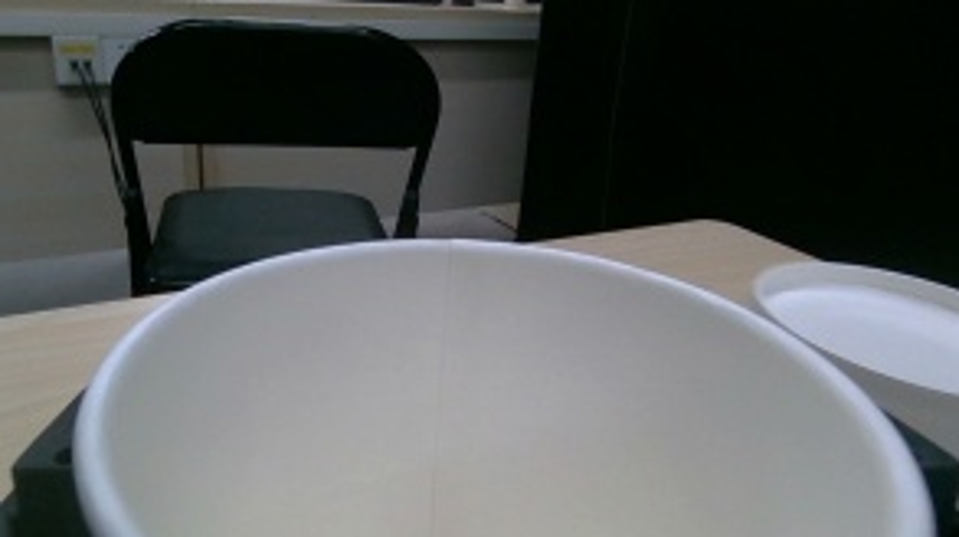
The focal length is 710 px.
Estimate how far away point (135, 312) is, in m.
0.43
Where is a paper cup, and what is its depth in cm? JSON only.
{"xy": [502, 489], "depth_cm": 10.9}
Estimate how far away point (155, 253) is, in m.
1.09
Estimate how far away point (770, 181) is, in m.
1.25
